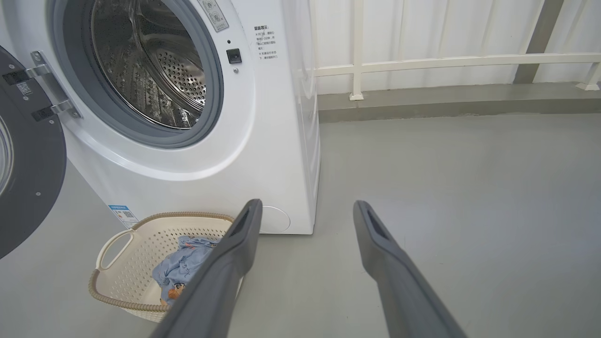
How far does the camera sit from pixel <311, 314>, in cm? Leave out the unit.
47.4
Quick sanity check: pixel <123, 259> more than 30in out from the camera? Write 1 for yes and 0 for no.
0
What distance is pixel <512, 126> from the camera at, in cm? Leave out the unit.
95.7
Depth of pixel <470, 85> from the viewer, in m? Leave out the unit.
1.188
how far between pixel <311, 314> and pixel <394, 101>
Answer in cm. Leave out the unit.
102.9
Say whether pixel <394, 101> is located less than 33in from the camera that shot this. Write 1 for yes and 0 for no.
0
